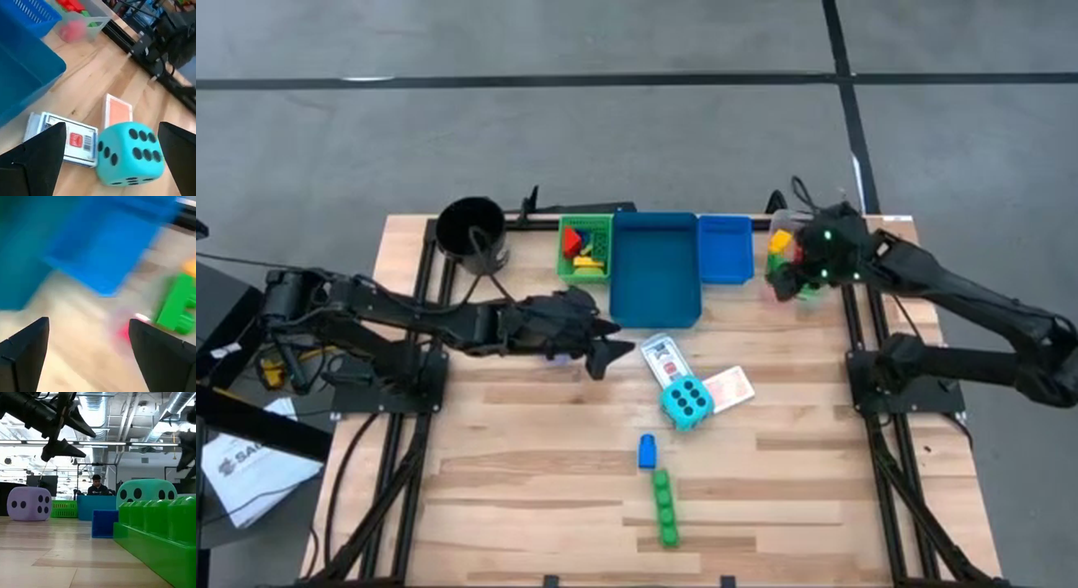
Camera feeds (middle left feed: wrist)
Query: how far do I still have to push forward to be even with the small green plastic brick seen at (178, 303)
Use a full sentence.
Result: Along the tool axis, the small green plastic brick seen at (178, 303) sits beyond the tool tip by 7.6cm.
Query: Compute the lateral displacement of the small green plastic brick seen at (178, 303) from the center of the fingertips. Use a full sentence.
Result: The side offset from the fingertips to the small green plastic brick seen at (178, 303) works out to 10.3cm to the right.
